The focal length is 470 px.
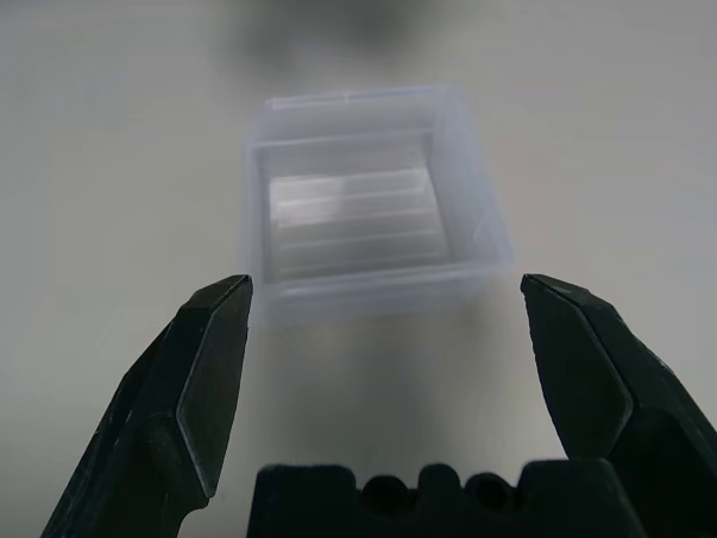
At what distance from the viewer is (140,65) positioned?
300mm

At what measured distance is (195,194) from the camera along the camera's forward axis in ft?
0.80

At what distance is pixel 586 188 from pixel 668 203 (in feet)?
0.14

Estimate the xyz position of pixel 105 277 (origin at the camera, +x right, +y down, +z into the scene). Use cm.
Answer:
(-12.1, 0.4, 21.8)

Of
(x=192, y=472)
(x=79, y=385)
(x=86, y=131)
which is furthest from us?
(x=86, y=131)

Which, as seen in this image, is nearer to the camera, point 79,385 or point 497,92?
point 79,385

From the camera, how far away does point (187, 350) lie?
0.09 m

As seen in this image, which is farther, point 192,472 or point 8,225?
point 8,225

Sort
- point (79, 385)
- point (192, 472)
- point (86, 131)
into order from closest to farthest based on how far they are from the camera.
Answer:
point (192, 472)
point (79, 385)
point (86, 131)

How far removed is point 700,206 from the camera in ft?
0.80

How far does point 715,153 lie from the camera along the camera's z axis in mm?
262

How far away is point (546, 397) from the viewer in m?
0.11

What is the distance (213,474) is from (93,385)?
0.14 m

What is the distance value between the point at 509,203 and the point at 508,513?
0.667ft

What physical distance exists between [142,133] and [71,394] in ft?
0.50

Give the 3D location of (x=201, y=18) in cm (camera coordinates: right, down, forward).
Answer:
(-11.3, -18.1, 32.9)

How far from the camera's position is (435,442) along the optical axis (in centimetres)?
18.5

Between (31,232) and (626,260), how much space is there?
29.6 cm

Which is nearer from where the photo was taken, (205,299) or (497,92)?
(205,299)

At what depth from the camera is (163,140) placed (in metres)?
0.27

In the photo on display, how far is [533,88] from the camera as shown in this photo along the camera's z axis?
0.949ft

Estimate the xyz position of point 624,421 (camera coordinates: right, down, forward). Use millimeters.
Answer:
(45, 26, 79)
